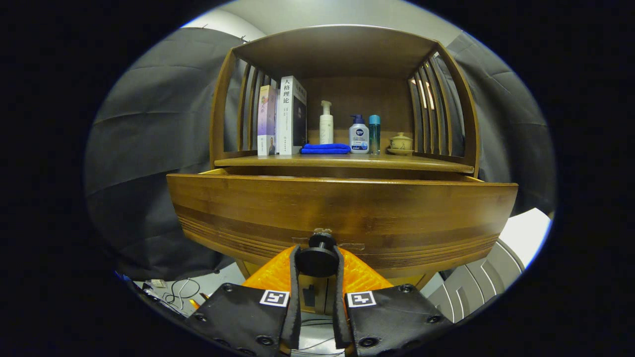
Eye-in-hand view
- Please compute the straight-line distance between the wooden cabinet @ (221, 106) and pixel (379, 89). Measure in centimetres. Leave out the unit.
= 54.3
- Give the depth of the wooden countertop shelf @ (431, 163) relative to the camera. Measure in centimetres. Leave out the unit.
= 22.9
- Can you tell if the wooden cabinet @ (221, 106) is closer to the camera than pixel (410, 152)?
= yes
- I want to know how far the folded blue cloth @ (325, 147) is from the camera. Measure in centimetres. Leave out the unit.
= 43.3
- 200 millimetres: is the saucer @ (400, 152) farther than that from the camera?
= yes
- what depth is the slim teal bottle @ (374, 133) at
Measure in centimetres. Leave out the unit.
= 46.0
